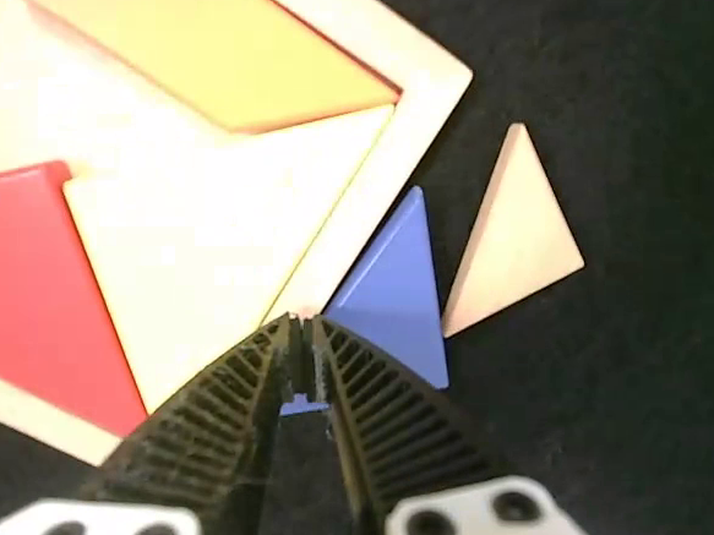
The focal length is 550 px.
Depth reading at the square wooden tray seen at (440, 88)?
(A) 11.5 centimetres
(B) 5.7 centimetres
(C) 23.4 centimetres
A

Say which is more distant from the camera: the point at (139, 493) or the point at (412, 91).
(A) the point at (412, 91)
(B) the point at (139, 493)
A

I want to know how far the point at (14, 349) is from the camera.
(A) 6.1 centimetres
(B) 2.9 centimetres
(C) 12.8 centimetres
C

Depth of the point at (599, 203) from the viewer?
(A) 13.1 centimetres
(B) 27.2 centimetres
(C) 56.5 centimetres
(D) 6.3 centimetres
A

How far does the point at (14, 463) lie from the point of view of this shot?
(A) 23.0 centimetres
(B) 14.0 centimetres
B

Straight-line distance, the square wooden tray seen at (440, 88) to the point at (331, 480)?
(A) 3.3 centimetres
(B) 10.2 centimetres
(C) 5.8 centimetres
B

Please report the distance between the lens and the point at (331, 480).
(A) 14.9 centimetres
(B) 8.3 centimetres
A

